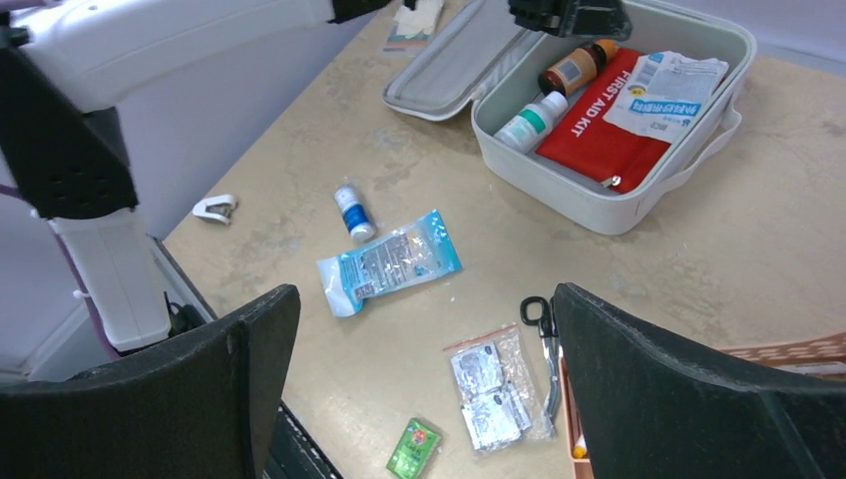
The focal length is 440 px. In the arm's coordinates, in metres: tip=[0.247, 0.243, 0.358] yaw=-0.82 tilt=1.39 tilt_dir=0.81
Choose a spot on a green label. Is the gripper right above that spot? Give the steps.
Green label: at (527, 114)
Going straight down, the gripper lands at: (539, 410)
Gap right in the picture ≈ 0.030 m (as if seen from straight overhead; perspective puts the point's pixel left of the landing spot)
Gap up in the picture ≈ 0.336 m
Picture right, in the arm's axes = (cos(yaw), sin(yaw)) = (cos(-0.82), sin(-0.82)) = (0.682, -0.731)
Picture up, in the arm's axes = (-sin(yaw), cos(yaw)) = (0.731, 0.682)
Move = gap right × picture right + gap up × picture up = 0.030 × (0.682, -0.731) + 0.336 × (0.731, 0.682) = (0.266, 0.207) m
Target = tip + move = (0.247, 0.243) + (0.266, 0.207) = (0.513, 0.450) m
Length of the move = √(0.266² + 0.207²) = 0.337 m
Lined up (within 0.02 m)? 0.337 ≥ 0.02, so no
